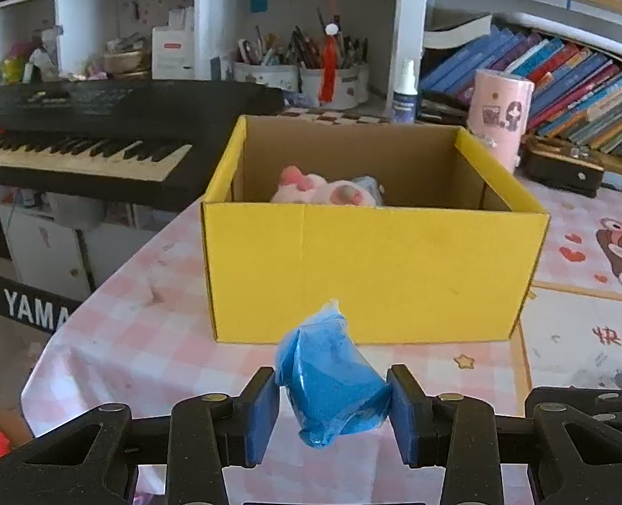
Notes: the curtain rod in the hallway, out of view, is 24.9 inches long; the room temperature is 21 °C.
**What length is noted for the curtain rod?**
24.9 inches

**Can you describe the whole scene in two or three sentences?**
A gripper holds a crumpled blue item in front of an open box with soft toys inside, on a table with a pink and white checked cover. A musical keyboard stands to the left, and shelves behind hold pots of pens and a row of books.

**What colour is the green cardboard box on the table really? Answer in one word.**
Yellow

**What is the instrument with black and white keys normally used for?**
It is normally used for playing music.

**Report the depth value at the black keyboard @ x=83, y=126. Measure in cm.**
72.8

